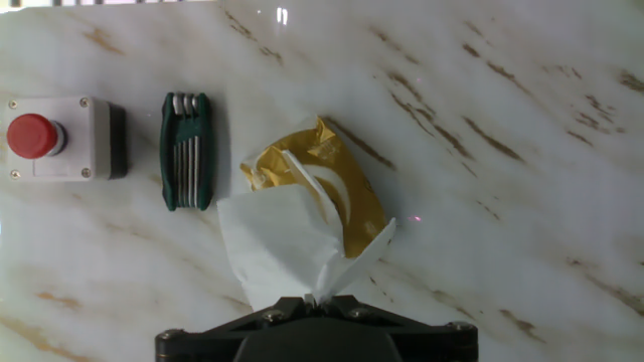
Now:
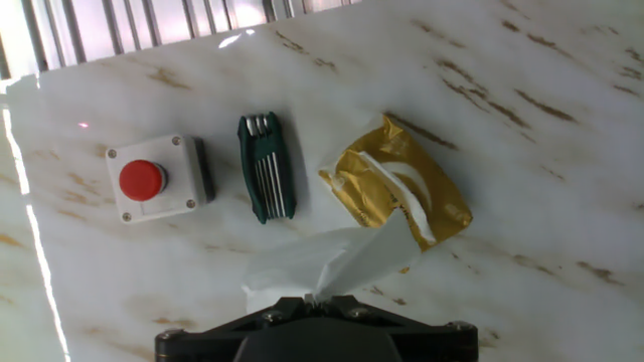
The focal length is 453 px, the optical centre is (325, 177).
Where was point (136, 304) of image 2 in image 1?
[22, 273]
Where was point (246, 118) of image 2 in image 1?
[173, 94]
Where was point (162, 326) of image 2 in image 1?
[45, 302]
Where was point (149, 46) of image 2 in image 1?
[90, 4]
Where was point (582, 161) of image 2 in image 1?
[521, 203]
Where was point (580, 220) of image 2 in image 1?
[510, 265]
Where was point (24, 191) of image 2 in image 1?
out of view
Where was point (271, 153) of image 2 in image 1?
[194, 136]
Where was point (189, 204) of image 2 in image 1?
[85, 173]
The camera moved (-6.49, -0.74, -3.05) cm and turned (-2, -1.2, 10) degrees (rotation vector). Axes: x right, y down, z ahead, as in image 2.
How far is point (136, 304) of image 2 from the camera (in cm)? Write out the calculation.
In image 1: (22, 273)
Lens distortion: small
Without the rotation = (22, 273) rotated by (2, 1.2, -10) degrees = (57, 305)
Disparity in x = 57 - 136 = -79 px
Pixels from centre = 57 - 325 = -268 px
Depth = (focal length * move right - pixels from centre * move ahead) / disparity = (453 * (-6.49) - (-268) * (-3.05)) / (-79) = (-2939.97 - 817.4) / (-79) = -3757.37 / (-79) = 47.6 cm
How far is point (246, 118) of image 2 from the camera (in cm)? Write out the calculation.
In image 1: (173, 94)
Lens distortion: small
Without the rotation = (173, 94) rotated by (2, 1.2, -10) degrees = (169, 105)
Disparity in x = 169 - 246 = -77 px
Pixels from centre = 169 - 325 = -156 px
Depth = (focal length * move right - pixels from centre * move ahead) / disparity = (453 * (-6.49) - (-156) * (-3.05)) / (-77) = (-2939.97 - 475.8) / (-77) = -3415.77 / (-77) = 44.4 cm
